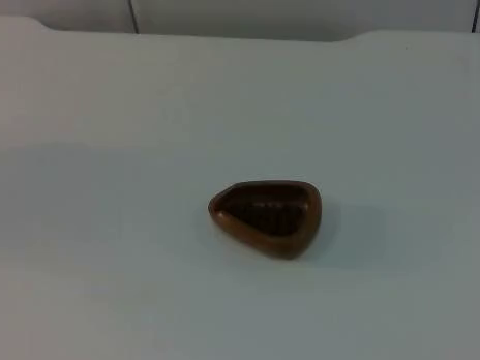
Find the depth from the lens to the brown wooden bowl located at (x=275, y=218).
It's roughly 52.6cm from the lens.
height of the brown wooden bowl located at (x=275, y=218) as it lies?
It stands 2.5cm high.
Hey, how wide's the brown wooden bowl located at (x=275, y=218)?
9.0cm, roughly.
